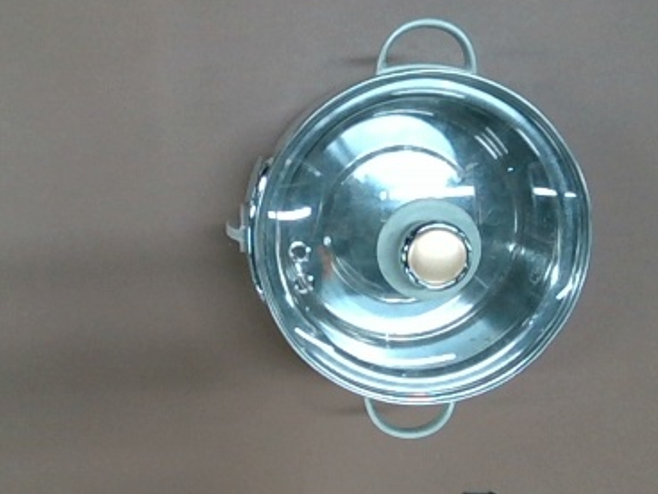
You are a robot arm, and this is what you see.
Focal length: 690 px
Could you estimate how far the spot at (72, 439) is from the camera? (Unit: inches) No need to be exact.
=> roughly 25 in
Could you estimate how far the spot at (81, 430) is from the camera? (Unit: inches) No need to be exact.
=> roughly 25 in
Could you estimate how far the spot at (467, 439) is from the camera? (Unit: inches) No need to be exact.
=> roughly 26 in
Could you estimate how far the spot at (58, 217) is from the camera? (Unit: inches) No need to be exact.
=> roughly 24 in
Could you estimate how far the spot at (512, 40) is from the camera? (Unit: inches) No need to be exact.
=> roughly 24 in
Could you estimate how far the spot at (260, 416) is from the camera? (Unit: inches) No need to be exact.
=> roughly 25 in
